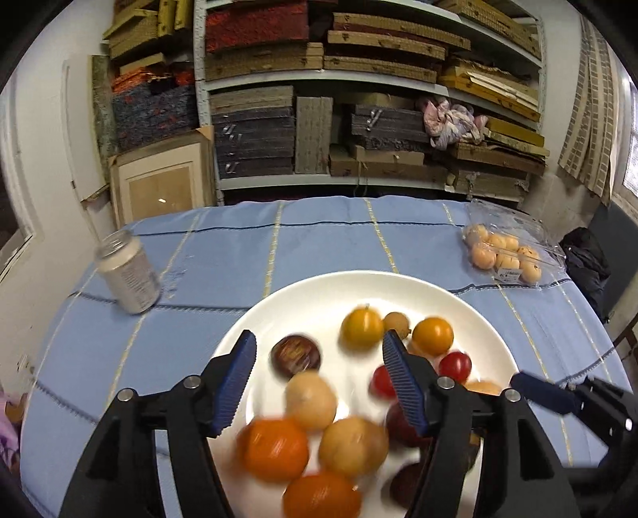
Between the spot at pixel (460, 293) and the spot at pixel (237, 163), the one more in the foreground is the spot at pixel (460, 293).
Taking depth into account, the spot at pixel (302, 200) and the spot at pixel (460, 293) are 31 centimetres apart.
The spot at pixel (403, 122) lies at roughly 96 centimetres from the camera.
Of the spot at pixel (302, 200) and the spot at pixel (343, 369), the more distant from the viewpoint is the spot at pixel (302, 200).
The camera depth at the spot at pixel (272, 379) is 18 centimetres.
The z-distance from the camera to the spot at pixel (200, 250) is 33 centimetres.
Going straight from the spot at pixel (272, 379) to the spot at pixel (237, 163) covers 114 centimetres.
